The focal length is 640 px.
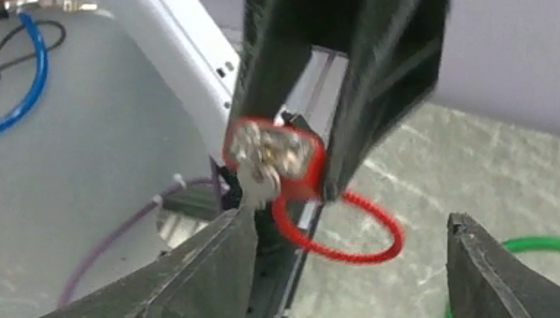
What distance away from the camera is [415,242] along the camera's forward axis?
2.171 feet

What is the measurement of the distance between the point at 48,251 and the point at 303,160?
484 millimetres

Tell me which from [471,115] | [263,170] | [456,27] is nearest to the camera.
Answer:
[263,170]

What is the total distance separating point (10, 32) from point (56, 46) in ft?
0.18

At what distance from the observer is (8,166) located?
2.290ft

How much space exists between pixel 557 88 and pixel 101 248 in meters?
0.56

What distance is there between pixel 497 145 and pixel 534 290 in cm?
70.9

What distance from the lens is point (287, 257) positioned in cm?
63.4

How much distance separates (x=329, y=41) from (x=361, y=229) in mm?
419

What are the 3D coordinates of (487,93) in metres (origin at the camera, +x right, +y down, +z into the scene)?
(0.271, -0.086, 0.798)

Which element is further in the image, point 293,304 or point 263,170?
point 293,304

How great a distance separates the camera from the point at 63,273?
0.62 metres

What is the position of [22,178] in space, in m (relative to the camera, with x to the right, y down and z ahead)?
(-0.259, 0.019, 0.689)

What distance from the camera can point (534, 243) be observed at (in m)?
0.66

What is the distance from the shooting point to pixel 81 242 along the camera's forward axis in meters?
0.64

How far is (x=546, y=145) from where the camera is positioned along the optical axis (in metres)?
0.77

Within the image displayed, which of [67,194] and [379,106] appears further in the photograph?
[67,194]

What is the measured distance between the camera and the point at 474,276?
0.10 m

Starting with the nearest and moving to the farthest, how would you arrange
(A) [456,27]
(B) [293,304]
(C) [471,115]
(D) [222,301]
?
(D) [222,301]
(B) [293,304]
(A) [456,27]
(C) [471,115]

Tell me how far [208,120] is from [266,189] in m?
0.33

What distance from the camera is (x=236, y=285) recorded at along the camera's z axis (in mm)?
129

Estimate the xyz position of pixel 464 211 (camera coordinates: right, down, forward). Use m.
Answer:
(0.207, 0.059, 0.692)

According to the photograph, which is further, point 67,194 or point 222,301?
point 67,194
